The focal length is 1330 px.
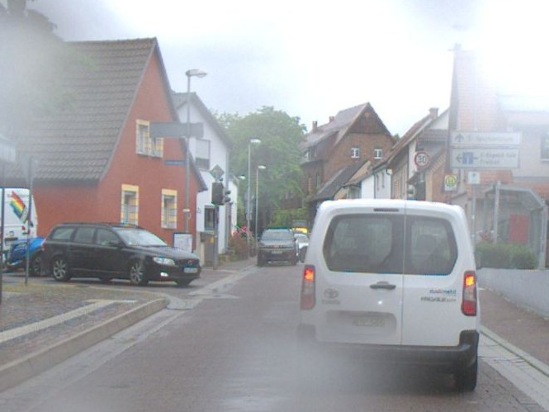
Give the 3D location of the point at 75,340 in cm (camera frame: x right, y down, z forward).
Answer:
(-243, 157, 1652)

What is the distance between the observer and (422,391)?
12408mm

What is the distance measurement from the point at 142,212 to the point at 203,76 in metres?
6.37

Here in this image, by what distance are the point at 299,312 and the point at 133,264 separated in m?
22.0

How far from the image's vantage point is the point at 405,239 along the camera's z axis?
12.3 meters

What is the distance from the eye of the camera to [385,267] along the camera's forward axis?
12.3m

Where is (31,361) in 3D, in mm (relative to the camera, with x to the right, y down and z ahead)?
(-2517, 1542, 14062)

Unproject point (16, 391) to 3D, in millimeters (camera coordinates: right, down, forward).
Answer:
(-2447, 1688, 12913)

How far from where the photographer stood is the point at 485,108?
50.0m

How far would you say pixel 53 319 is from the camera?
63.6ft

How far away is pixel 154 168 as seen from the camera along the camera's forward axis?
4963 cm

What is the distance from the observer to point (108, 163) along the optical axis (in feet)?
152

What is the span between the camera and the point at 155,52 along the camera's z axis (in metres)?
49.7

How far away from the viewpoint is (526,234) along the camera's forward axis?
36.6 m

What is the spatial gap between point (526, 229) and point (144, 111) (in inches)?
687

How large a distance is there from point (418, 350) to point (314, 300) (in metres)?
1.06
